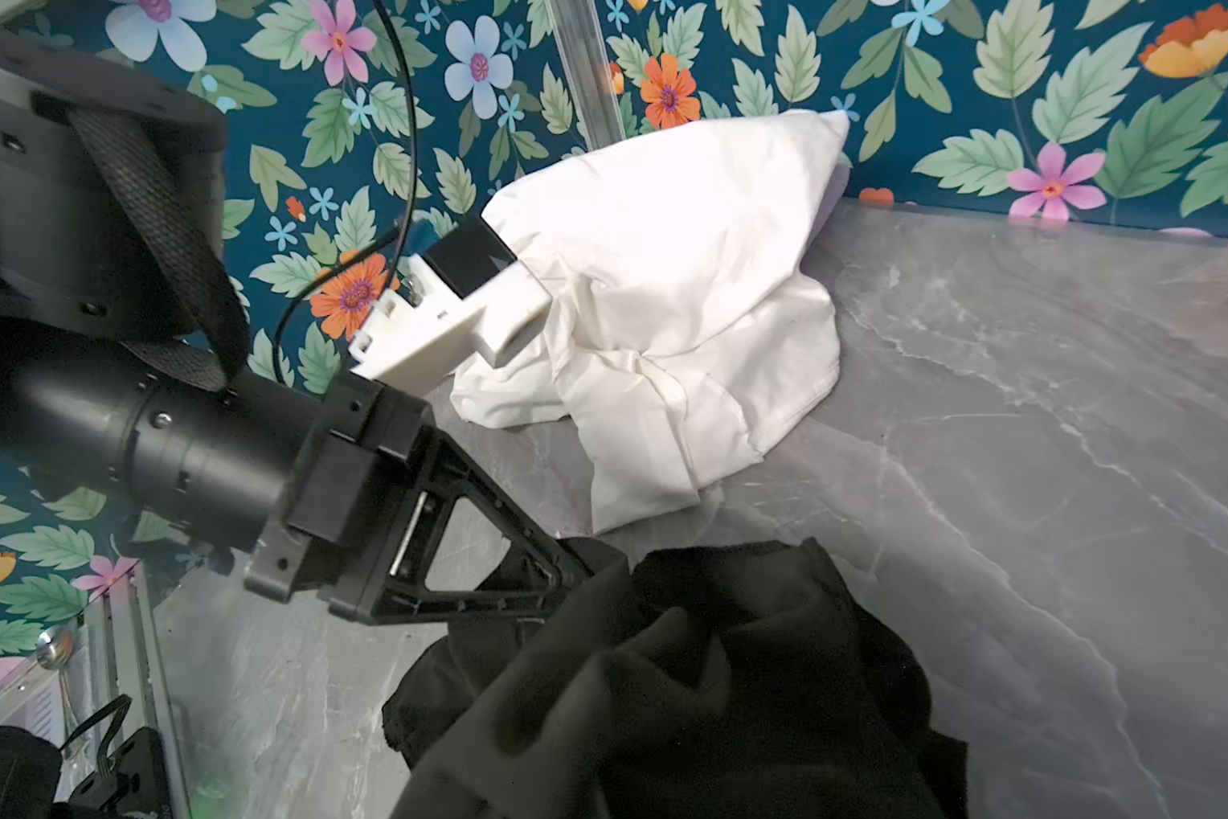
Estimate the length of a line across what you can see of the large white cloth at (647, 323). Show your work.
Actual size ≈ 25.4 cm
Edge pixels: (639, 518), (655, 133)
Size in pixels = sqrt((655 - 639)^2 + (518 - 133)^2) = 385 px
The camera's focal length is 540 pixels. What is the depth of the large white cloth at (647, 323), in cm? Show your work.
Distance from the camera = focal length * actual size / size in pixels = 540 * 25.4 / 385 = 35.6 cm
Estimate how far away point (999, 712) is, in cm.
24.4
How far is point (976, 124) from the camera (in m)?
0.41
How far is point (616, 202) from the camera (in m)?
0.40
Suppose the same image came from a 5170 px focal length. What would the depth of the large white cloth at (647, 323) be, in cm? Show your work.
Distance from the camera = focal length * actual size / size in pixels = 5170 * 25.4 / 385 = 341.1 cm
